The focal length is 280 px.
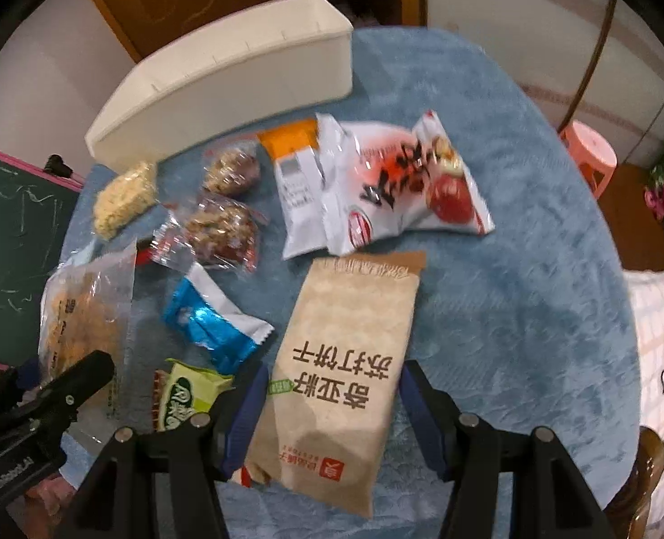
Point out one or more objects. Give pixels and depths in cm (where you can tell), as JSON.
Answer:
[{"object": "pink stool", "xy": [588, 158]}, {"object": "orange-white sachet", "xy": [296, 182], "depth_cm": 18.7}, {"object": "tan cracker pack", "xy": [346, 365], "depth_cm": 10.6}, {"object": "blue foil pack", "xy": [211, 321], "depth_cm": 16.0}, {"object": "red-white bag", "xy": [401, 182], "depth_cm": 14.5}, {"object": "green pack", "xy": [188, 398], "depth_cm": 13.6}]

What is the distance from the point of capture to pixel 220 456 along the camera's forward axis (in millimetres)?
58

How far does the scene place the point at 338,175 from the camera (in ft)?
0.517

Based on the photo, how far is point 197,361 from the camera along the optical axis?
0.562ft

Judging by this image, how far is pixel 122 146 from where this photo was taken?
0.698 ft

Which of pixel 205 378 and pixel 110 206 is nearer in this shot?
pixel 205 378

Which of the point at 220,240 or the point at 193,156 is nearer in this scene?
the point at 220,240

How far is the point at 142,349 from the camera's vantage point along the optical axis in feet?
0.597

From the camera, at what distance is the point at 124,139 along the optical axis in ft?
0.675

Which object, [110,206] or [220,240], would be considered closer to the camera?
[220,240]

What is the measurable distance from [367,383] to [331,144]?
137 millimetres

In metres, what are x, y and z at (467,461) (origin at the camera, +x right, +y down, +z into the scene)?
(0.035, 0.047, 0.051)

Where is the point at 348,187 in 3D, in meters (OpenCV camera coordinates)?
(0.010, -0.047, 0.154)

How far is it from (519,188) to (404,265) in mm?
149

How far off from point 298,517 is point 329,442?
0.304 feet

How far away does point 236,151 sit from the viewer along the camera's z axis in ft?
0.687

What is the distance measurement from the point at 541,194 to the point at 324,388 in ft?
0.734

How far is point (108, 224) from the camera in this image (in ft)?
0.725
